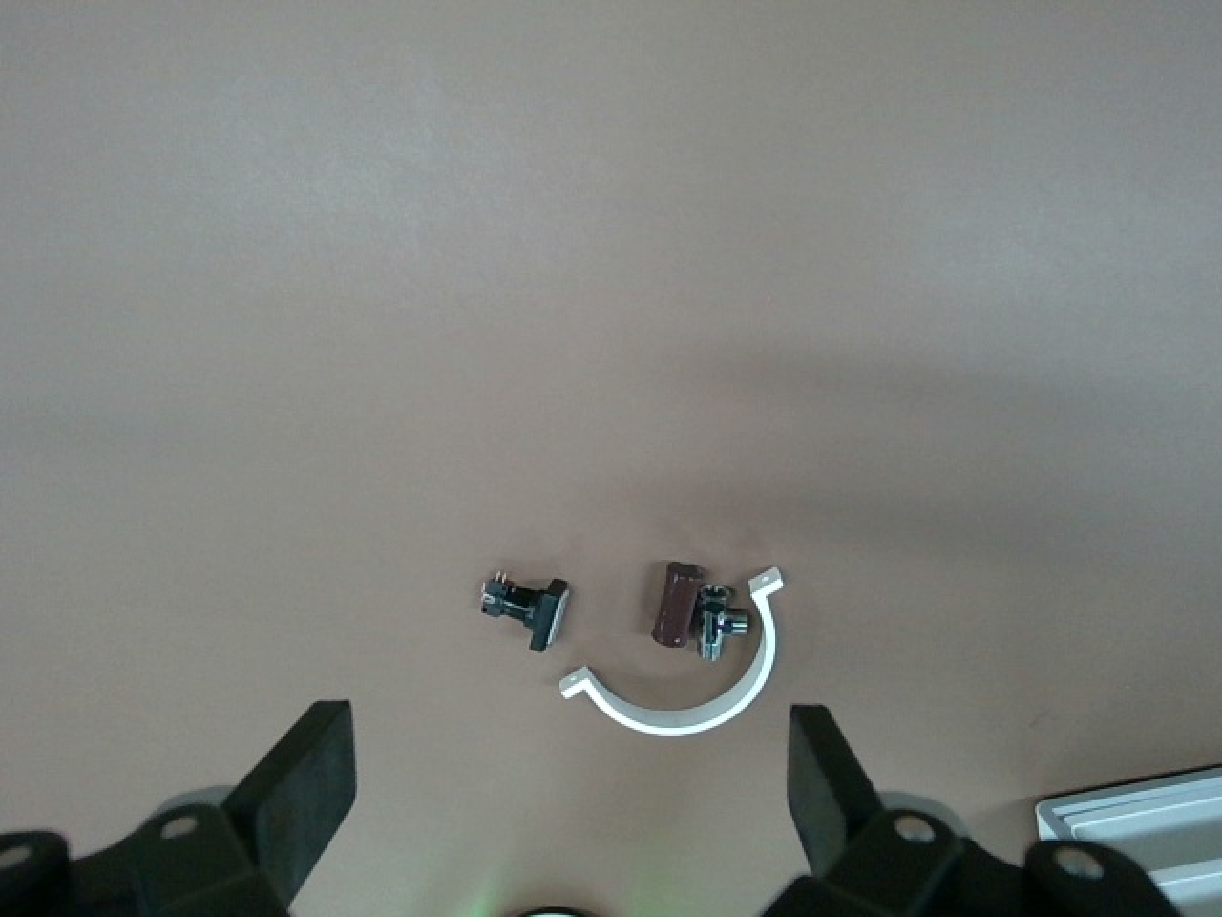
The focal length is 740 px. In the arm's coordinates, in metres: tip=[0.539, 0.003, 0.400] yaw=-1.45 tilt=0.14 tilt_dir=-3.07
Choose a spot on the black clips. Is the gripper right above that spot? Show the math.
Black clips: pixel (526, 606)
Spot straight below the gripper: (606, 429)
Error right in the image ≈ -0.066 m
Error up in the image ≈ -0.135 m
Image right, in the arm's axes = (cos(yaw), sin(yaw)) = (cos(-1.45), sin(-1.45)) = (0.121, -0.993)
Image up, in the arm's axes = (-sin(yaw), cos(yaw)) = (0.993, 0.121)
Move = error right × image right + error up × image up = -0.066 × (0.121, -0.993) + (-0.135) × (0.993, 0.121) = (-0.142, 0.049) m
Target = tip + move = (0.539, 0.003) + (-0.142, 0.049) = (0.397, 0.052) m
Distance to move = √((-0.142)² + 0.049²) = 0.150 m
Lined up (within 0.02 m)? 0.150 ≥ 0.02, so no
